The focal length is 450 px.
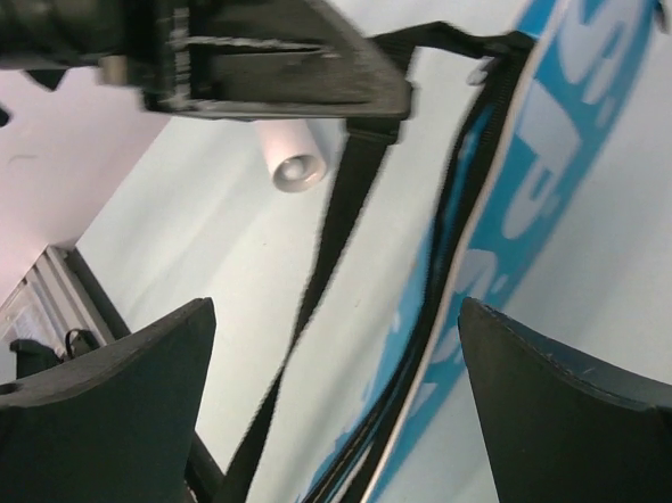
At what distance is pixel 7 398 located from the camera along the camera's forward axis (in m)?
0.07

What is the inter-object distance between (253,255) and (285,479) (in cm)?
25.8

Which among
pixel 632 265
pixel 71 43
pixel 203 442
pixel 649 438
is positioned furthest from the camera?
pixel 203 442

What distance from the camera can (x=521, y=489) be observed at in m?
0.10

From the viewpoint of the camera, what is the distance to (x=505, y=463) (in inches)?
4.25

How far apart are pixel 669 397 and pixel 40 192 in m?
0.84

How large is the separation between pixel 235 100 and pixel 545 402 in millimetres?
141

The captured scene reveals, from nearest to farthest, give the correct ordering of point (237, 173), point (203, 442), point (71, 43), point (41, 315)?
point (71, 43) → point (203, 442) → point (237, 173) → point (41, 315)

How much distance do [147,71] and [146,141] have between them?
0.68 m

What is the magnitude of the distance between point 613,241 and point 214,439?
1.485ft

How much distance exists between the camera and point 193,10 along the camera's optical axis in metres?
0.16

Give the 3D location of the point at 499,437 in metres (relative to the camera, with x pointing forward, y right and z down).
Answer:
(0.111, 0.041, 0.047)

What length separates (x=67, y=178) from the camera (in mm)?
728

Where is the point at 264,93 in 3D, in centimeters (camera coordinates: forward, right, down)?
(16.4, -2.6, -5.8)

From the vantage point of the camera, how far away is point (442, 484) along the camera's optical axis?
379 mm

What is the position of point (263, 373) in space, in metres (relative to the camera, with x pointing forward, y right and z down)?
(0.497, -0.081, 0.137)

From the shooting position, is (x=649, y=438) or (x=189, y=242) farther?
(x=189, y=242)

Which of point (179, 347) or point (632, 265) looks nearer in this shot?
point (179, 347)

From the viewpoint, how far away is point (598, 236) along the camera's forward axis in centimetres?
38.5

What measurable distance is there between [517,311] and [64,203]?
0.72 m

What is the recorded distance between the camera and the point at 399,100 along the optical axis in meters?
0.15

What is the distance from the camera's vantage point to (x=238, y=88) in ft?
0.54
